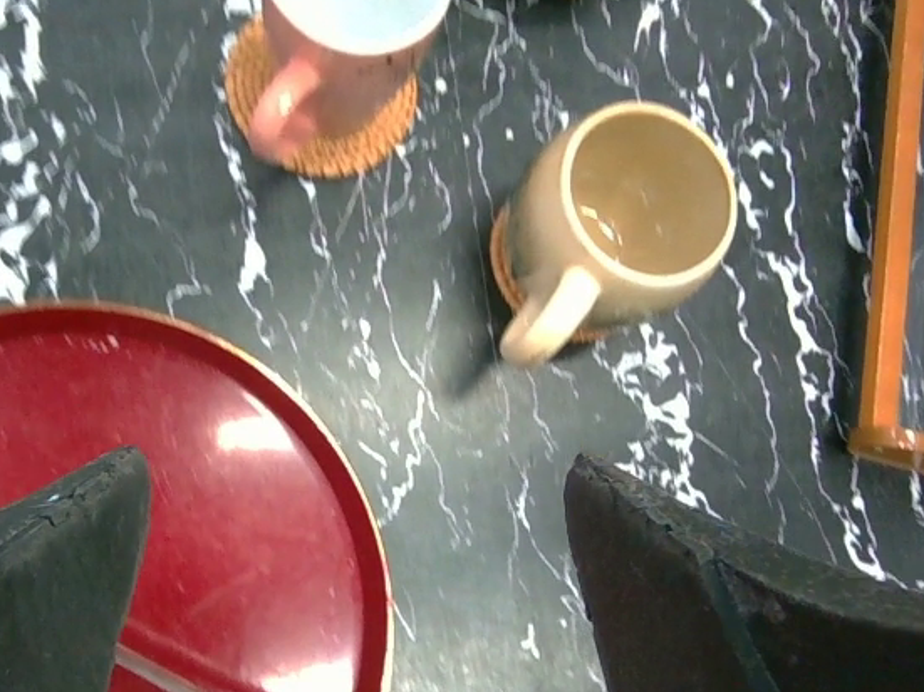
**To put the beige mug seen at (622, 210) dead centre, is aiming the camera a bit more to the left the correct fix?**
no

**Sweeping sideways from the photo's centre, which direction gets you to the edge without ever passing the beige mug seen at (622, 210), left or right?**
left

